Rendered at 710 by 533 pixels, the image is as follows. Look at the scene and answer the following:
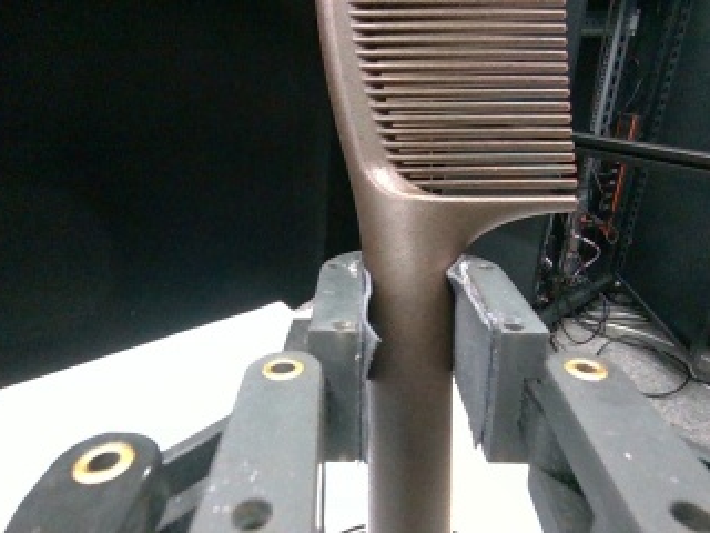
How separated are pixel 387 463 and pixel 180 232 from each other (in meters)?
0.592

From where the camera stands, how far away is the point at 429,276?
0.090m

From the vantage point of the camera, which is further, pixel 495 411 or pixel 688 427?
pixel 688 427

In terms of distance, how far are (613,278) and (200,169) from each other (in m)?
1.654

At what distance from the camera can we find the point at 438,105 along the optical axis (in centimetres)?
8.6

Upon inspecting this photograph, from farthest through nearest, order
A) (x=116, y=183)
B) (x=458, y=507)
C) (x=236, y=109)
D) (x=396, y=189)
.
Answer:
(x=236, y=109) → (x=116, y=183) → (x=458, y=507) → (x=396, y=189)

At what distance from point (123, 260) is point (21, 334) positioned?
13.4cm

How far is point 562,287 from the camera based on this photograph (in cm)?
165.9

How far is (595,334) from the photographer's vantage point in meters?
1.626

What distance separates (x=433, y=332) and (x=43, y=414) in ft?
1.208

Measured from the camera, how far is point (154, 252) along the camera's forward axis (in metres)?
0.618

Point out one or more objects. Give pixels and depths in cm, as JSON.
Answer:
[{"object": "equipment rack", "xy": [697, 167], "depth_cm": 76.5}, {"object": "comb", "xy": [420, 176], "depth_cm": 8.8}]

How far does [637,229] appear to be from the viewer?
1.641 metres

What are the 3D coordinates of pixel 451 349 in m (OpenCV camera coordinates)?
(0.019, 0.016, 0.095)

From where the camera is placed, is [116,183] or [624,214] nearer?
[116,183]

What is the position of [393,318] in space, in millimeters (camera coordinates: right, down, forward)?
(8, 10, 93)

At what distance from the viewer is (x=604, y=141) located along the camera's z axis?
88.3 centimetres

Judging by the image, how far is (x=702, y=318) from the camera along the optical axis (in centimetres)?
130.4
